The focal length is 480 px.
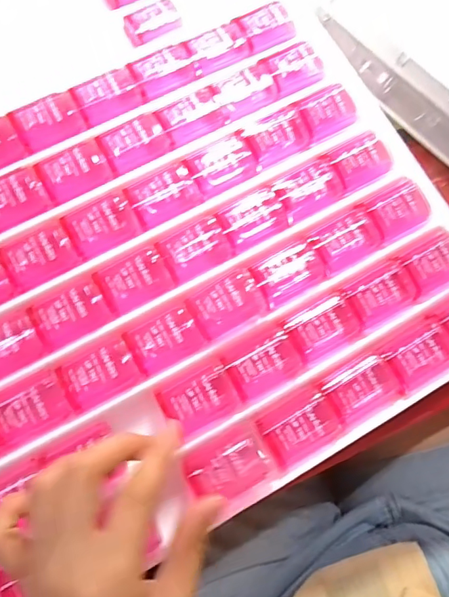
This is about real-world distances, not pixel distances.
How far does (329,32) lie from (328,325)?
8.56 inches

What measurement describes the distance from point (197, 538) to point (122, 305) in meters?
0.13

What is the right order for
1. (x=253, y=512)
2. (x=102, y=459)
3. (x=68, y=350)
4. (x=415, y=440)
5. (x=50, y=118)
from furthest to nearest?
1. (x=415, y=440)
2. (x=253, y=512)
3. (x=50, y=118)
4. (x=68, y=350)
5. (x=102, y=459)

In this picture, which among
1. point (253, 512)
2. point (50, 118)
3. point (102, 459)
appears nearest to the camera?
point (102, 459)

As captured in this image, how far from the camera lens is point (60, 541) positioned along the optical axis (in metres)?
0.20

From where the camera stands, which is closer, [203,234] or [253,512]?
[203,234]

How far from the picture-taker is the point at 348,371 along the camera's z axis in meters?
0.29

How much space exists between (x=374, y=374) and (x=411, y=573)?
13.7cm

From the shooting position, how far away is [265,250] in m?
0.30

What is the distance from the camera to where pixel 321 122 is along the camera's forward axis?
1.063ft

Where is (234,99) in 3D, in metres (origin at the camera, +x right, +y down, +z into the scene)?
(0.007, -0.136, 0.326)

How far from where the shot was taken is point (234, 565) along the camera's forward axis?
1.157ft

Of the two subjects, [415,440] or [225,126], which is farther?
[415,440]

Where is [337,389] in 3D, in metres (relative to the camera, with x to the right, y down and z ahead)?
(0.065, 0.053, 0.281)

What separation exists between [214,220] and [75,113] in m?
0.12

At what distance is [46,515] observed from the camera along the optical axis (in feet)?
0.69

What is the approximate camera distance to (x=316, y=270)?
0.30 metres

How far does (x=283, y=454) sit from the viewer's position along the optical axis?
0.900ft

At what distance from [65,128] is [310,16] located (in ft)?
0.64

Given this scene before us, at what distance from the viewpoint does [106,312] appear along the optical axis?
28.8 centimetres

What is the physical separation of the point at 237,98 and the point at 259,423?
21.4 cm

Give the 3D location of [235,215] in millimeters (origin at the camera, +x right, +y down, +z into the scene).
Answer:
(7, -53, 303)

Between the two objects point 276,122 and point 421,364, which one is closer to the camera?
point 421,364
